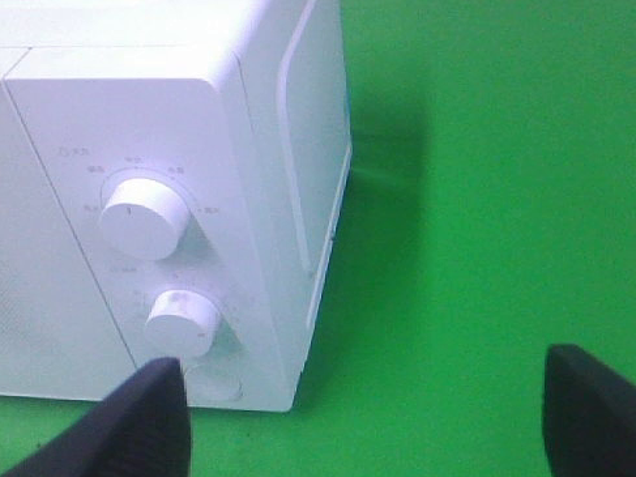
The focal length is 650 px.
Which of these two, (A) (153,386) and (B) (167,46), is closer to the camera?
(A) (153,386)

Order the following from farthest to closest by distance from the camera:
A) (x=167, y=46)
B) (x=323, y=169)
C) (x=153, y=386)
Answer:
(x=323, y=169)
(x=167, y=46)
(x=153, y=386)

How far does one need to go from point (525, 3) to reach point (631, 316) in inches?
21.24

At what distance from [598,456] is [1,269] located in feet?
1.092

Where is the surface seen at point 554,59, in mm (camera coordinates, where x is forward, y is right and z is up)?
(739, 272, 206)

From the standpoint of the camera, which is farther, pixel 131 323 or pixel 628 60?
pixel 628 60

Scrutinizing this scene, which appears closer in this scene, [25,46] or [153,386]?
[153,386]

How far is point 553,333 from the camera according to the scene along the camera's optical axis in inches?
18.19

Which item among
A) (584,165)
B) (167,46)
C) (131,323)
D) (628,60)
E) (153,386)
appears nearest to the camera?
(153,386)

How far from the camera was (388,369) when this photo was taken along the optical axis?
1.478 ft

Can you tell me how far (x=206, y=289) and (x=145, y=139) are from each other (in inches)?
3.58

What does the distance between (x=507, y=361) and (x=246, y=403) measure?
7.11 inches

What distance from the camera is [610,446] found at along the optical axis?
0.309 ft

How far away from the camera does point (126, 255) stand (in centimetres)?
33.4

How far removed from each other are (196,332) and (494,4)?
69.8 centimetres

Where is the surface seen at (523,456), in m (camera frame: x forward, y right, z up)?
(0.398, 0.125, -0.133)

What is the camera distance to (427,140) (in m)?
0.639

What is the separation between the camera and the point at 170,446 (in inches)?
4.91

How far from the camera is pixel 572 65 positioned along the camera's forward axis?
723 mm

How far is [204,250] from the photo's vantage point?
0.324 m

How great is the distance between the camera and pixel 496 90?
69.6 cm

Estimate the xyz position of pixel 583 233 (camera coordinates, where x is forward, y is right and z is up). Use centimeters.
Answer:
(52.9, 21.9, 0.4)

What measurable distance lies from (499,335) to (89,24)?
33.0cm
